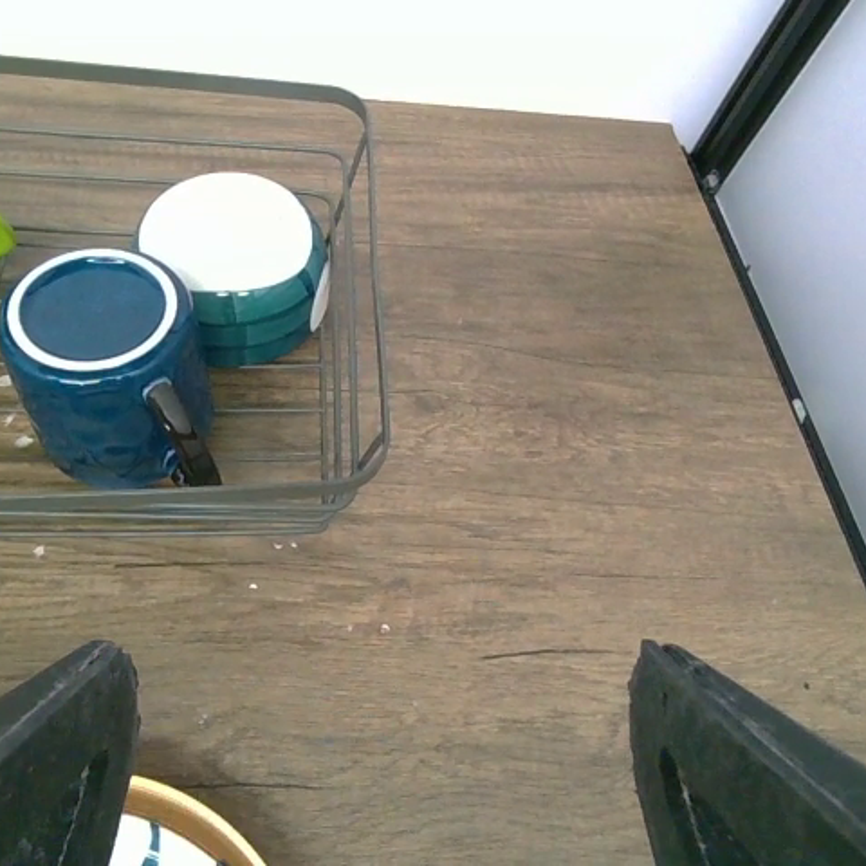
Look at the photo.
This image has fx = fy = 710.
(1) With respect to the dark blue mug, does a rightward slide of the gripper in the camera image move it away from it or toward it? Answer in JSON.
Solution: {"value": "away from it"}
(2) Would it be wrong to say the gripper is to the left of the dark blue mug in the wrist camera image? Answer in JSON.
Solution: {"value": "yes"}
